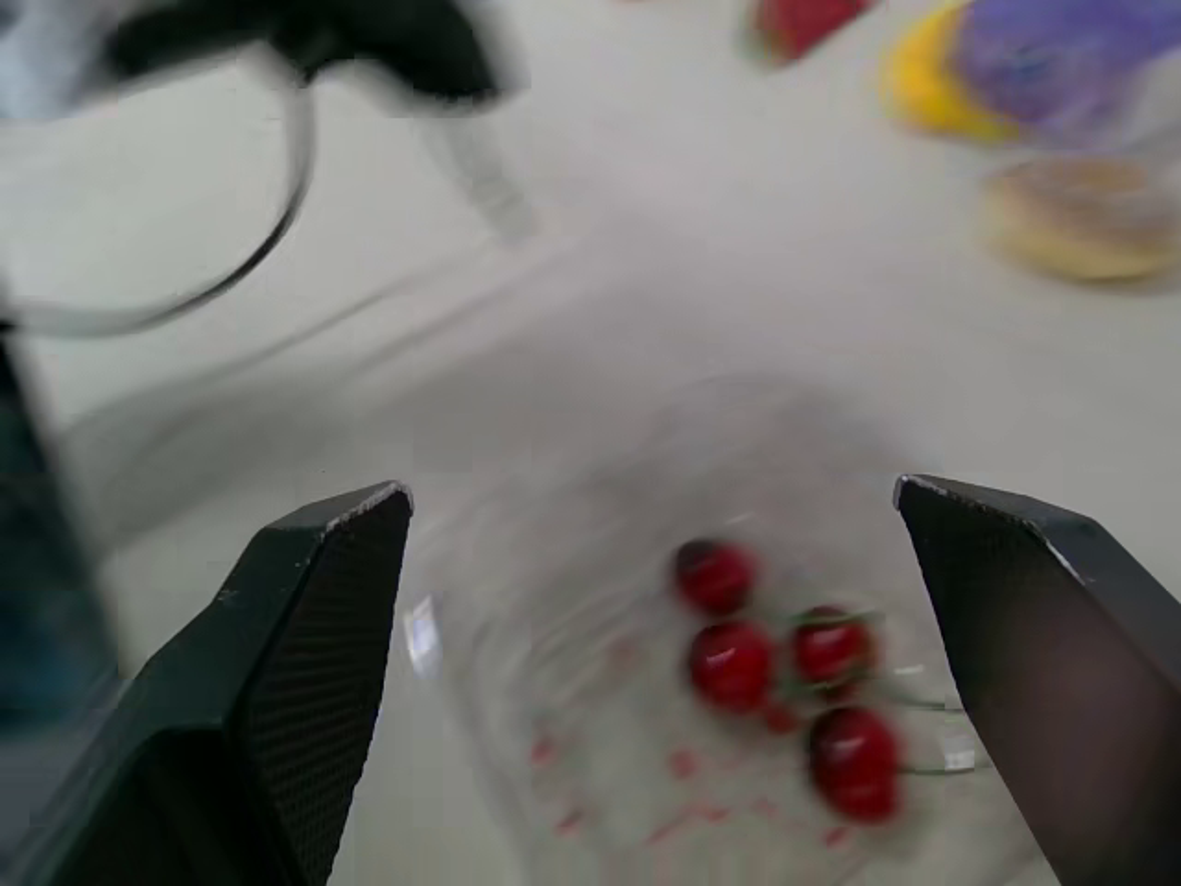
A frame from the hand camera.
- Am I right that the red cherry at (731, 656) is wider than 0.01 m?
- Yep
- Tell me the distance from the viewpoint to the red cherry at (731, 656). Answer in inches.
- Roughly 9.2 in from the viewpoint.
